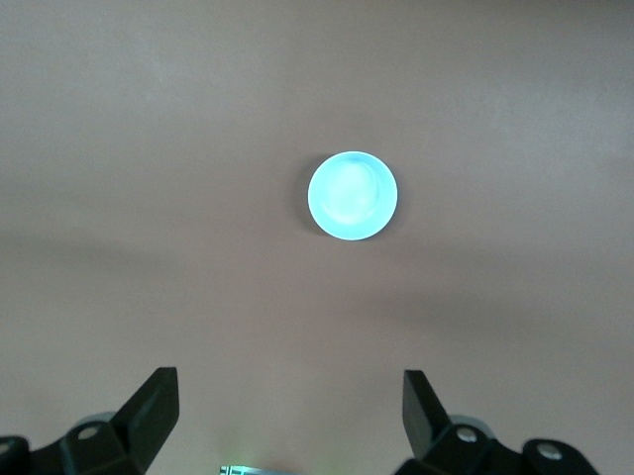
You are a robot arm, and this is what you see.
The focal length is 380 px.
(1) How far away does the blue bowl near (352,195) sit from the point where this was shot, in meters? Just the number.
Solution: 0.554
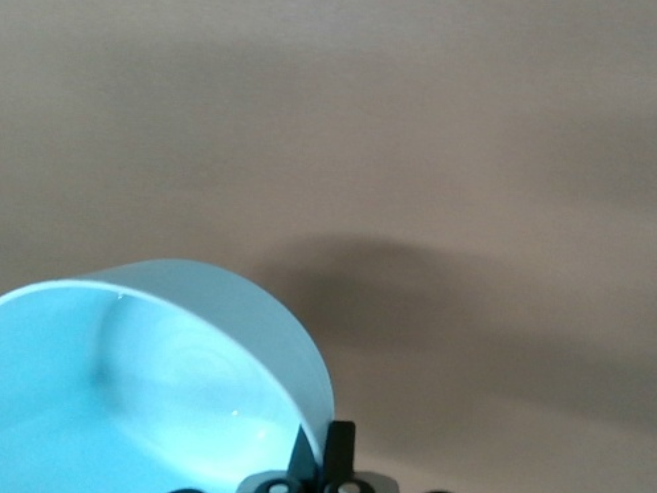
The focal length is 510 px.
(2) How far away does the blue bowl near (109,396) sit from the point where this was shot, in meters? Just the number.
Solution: 0.195
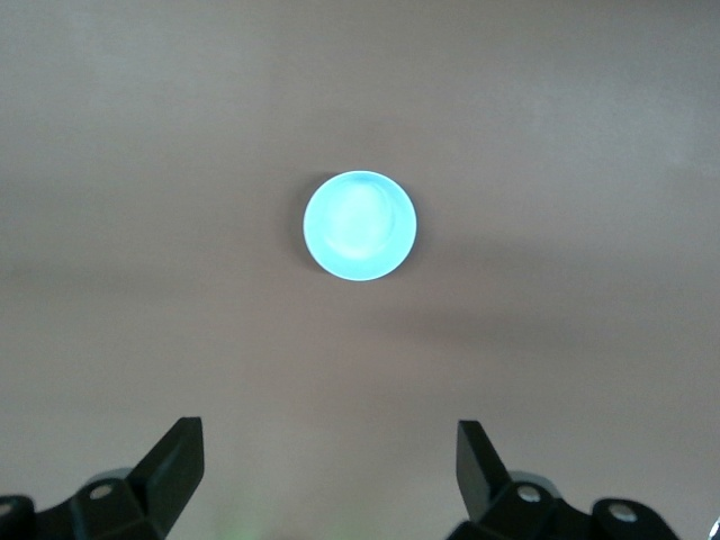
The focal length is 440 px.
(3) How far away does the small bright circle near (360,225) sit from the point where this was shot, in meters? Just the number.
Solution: 0.507
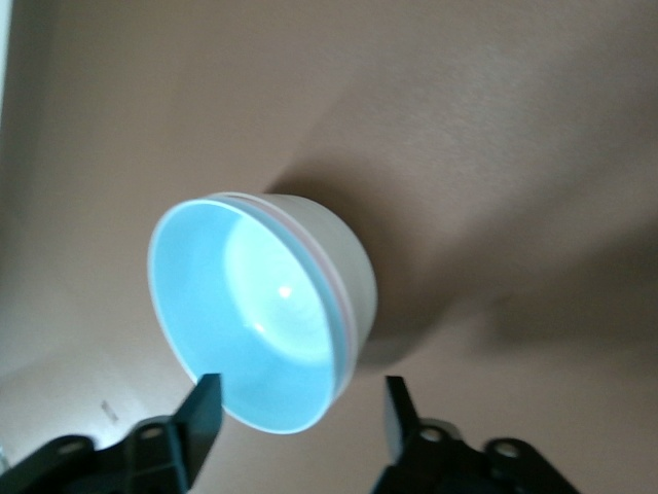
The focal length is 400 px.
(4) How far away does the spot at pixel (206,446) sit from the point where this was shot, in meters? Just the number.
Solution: 0.138
